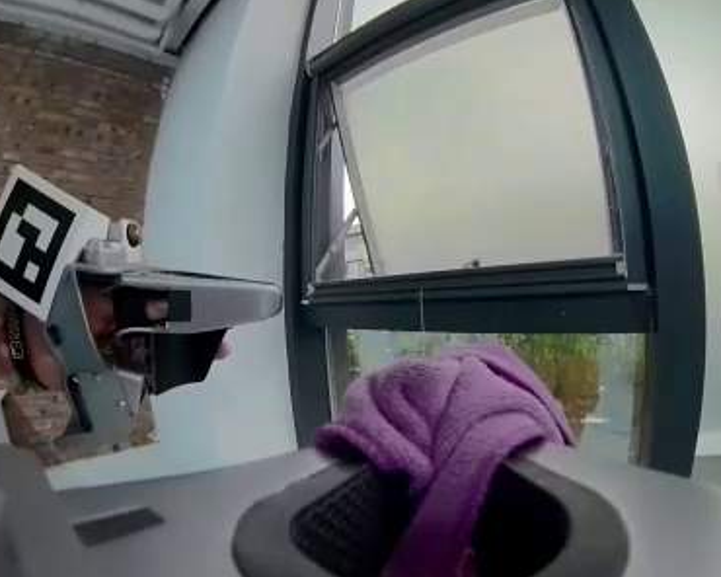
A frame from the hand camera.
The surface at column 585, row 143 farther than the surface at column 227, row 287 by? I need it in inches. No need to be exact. 12 inches
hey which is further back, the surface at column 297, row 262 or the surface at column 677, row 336 the surface at column 297, row 262
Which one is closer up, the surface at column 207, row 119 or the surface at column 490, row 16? the surface at column 490, row 16
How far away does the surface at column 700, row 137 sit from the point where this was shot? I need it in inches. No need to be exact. 10 inches
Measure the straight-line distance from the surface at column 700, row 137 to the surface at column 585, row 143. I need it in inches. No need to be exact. 10 inches
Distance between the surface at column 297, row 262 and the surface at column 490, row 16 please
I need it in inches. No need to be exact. 34 inches
